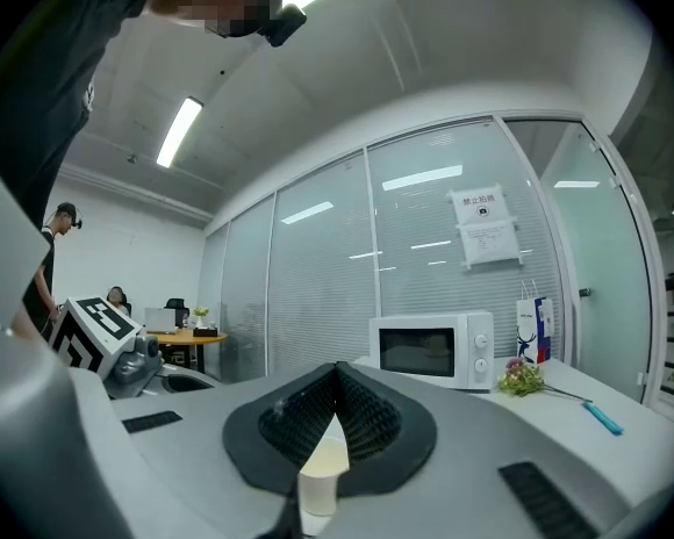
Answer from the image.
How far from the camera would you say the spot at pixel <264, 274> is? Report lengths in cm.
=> The spot at pixel <264, 274> appears at a camera distance of 168.8 cm.
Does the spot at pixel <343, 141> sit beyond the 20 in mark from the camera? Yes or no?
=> yes
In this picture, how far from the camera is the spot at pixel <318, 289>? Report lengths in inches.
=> The camera sees the spot at pixel <318, 289> at a depth of 51.3 in.
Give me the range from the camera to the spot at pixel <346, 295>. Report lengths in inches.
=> The camera is separated from the spot at pixel <346, 295> by 46.3 in.
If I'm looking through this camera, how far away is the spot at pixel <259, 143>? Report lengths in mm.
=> The distance between the lens and the spot at pixel <259, 143> is 2352 mm.
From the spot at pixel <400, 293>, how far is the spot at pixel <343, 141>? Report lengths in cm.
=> The distance of the spot at pixel <400, 293> from the spot at pixel <343, 141> is about 149.2 cm.
